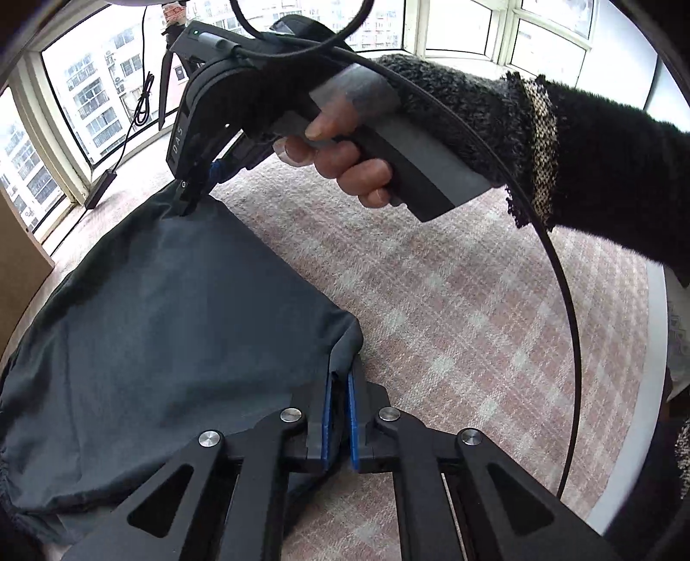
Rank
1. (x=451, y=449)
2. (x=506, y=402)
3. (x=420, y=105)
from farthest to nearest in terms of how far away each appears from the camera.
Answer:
(x=506, y=402)
(x=420, y=105)
(x=451, y=449)

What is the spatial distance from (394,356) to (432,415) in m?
0.042

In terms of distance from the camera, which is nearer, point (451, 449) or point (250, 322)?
point (451, 449)

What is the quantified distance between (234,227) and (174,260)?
5.2cm

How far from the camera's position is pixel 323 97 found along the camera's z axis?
0.309 ft

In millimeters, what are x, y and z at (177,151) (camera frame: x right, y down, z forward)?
(-93, -80, 115)

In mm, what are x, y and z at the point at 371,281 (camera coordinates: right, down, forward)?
(21, -7, 177)

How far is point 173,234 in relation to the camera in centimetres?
17.9

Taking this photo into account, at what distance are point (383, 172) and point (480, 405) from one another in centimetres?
14.1

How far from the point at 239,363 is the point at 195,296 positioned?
5.6 centimetres

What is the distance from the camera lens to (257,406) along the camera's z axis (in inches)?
4.91

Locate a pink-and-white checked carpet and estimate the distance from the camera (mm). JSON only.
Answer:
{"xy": [453, 311], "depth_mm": 165}

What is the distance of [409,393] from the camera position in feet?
0.462

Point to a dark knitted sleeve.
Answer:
(582,160)

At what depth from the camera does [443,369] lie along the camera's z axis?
0.147 metres

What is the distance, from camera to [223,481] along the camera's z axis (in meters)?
0.054

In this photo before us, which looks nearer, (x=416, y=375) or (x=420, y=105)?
(x=420, y=105)

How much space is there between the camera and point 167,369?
0.432 ft

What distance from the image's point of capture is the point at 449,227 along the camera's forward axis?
20.0 cm
